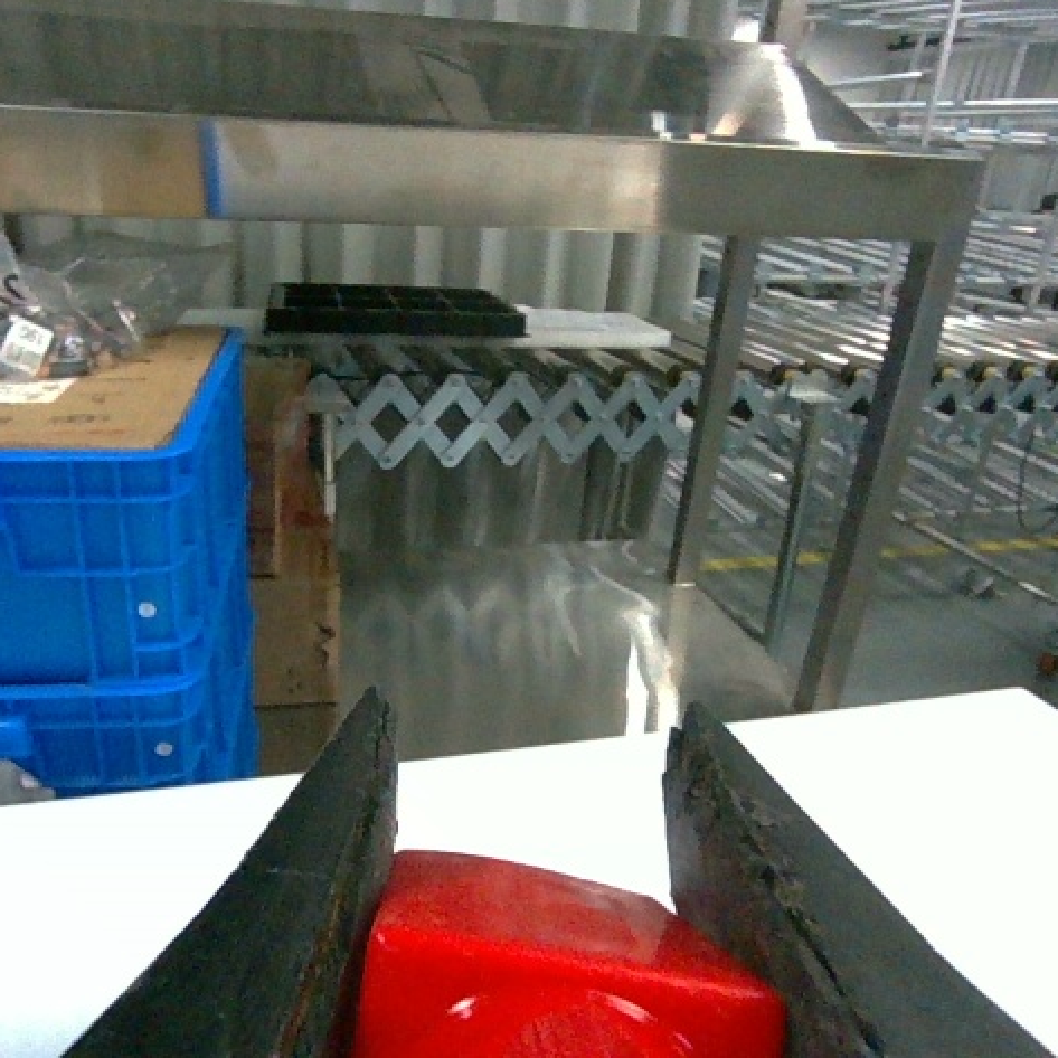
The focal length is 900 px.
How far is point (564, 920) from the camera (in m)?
0.076
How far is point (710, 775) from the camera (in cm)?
8.7
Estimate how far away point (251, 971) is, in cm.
6.1
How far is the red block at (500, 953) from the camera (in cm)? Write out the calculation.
Real span ≈ 3.0 cm
Opposite edges: (367, 953), (728, 953)
Apparent span = 728 − 367 = 361 px
Depth = focal length × real span ÷ apparent span = 900 × 3.0 ÷ 361 = 7.5 cm
